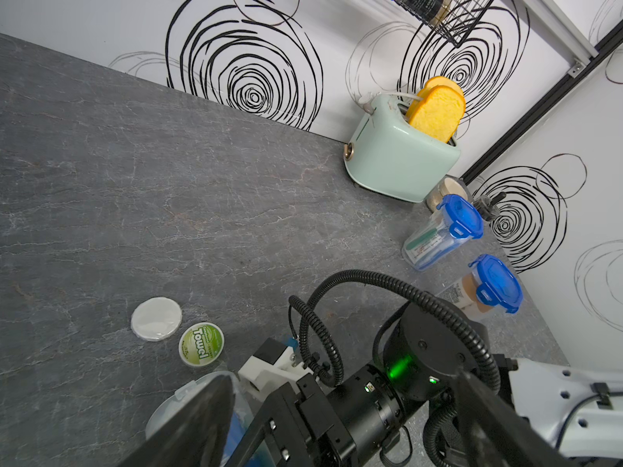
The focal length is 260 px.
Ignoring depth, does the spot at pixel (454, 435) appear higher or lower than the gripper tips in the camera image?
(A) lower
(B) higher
A
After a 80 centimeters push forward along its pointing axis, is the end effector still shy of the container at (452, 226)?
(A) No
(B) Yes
A
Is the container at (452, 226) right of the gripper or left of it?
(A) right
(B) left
A
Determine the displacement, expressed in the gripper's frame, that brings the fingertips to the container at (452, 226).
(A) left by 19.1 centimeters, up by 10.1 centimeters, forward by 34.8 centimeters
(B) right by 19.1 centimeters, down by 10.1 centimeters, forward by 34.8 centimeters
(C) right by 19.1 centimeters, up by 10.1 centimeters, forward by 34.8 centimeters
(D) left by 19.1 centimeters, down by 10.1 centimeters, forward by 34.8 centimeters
B
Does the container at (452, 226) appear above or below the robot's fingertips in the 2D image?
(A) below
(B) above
B
